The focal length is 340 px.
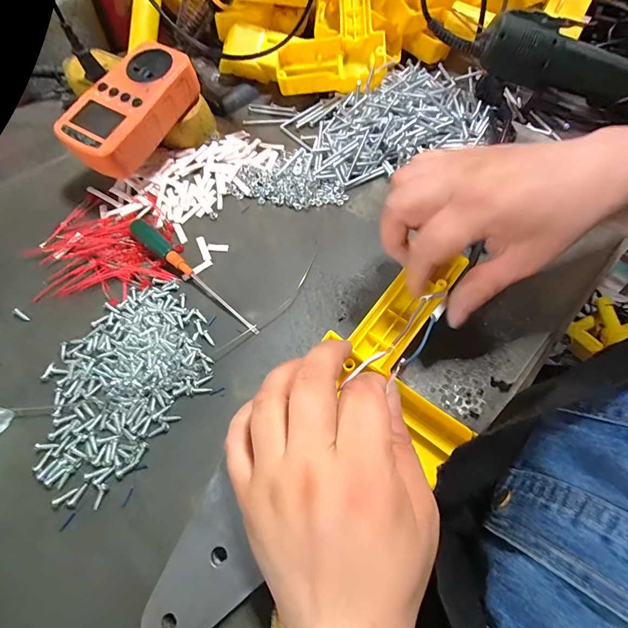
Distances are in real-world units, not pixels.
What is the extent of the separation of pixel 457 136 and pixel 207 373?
34.8 cm

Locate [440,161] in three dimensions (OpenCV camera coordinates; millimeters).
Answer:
(76, -91, 207)

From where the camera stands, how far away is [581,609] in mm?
130

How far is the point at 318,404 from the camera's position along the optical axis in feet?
0.497

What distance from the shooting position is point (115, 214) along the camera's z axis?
1.038ft

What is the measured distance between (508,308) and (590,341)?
851 mm

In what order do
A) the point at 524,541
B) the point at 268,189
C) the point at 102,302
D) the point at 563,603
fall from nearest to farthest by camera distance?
the point at 563,603 < the point at 524,541 < the point at 102,302 < the point at 268,189

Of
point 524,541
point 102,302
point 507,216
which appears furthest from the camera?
point 102,302

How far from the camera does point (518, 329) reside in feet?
0.871

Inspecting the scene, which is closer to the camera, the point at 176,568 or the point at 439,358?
the point at 176,568

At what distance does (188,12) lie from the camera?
42.8 centimetres

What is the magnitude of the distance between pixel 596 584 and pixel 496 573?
1.60 inches

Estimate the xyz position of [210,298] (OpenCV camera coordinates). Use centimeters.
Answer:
(-8.3, -1.3, 27.6)

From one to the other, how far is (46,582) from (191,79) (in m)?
0.392

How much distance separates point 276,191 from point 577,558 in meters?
0.323

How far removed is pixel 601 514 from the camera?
14.1cm

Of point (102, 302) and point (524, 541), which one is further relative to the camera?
point (102, 302)

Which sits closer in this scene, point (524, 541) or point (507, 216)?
point (524, 541)

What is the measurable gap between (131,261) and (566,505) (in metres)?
0.325

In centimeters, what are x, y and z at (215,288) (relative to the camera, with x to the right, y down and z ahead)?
(-8.0, -2.1, 27.9)

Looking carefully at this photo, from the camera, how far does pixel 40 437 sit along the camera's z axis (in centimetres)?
22.4

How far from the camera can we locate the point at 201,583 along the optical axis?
0.178m

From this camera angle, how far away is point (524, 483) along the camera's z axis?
0.178 m
